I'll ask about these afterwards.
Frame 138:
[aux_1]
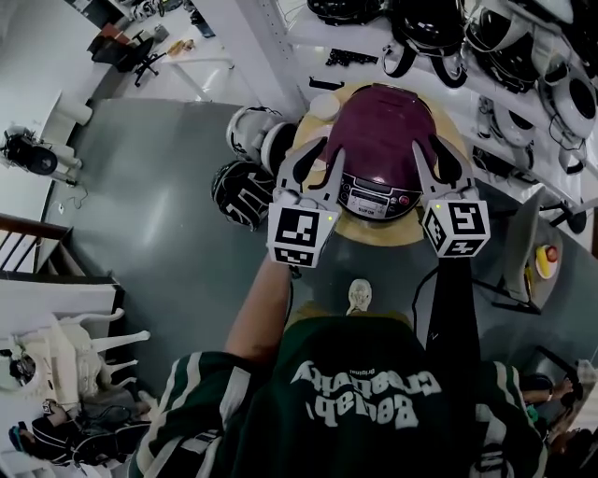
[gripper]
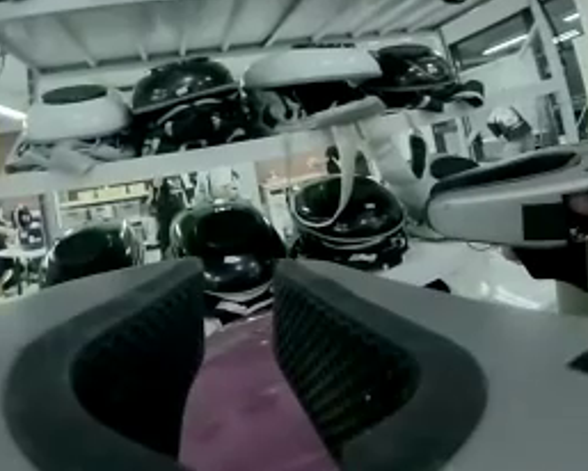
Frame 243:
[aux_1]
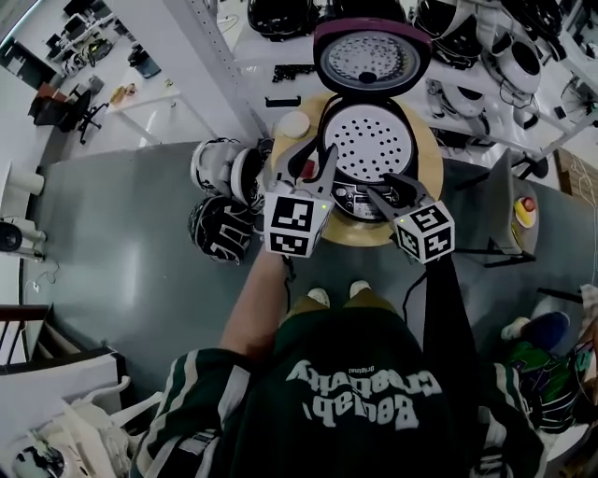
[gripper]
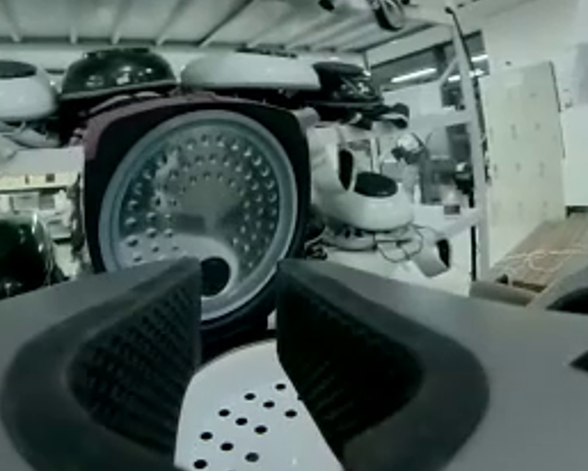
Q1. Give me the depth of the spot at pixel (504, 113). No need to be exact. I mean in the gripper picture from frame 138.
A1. Roughly 4.4 meters.

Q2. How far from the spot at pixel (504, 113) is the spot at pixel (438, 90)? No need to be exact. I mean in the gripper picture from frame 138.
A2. Roughly 4.6 meters.

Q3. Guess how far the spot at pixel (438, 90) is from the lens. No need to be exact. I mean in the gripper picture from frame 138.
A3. Roughly 0.9 meters.

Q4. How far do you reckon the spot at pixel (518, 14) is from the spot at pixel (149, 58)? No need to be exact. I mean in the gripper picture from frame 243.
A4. Roughly 4.6 meters.

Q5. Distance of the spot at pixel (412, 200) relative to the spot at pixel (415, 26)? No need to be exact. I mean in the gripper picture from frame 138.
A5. Roughly 0.9 meters.

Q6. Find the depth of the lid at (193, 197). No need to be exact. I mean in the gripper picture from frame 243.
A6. Roughly 0.4 meters.

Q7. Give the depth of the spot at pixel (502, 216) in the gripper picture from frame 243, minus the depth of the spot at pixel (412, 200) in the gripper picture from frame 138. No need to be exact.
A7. 2.9 meters.

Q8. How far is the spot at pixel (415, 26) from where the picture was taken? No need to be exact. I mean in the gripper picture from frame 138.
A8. Roughly 1.4 meters.

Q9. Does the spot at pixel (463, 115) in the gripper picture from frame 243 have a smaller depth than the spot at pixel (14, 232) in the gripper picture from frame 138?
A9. Yes.

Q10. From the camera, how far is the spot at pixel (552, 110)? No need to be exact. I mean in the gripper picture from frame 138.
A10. Roughly 4.1 meters.

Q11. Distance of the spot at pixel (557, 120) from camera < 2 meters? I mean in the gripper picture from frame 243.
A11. No.

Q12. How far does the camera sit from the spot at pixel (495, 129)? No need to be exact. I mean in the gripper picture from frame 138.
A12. Roughly 4.5 meters.

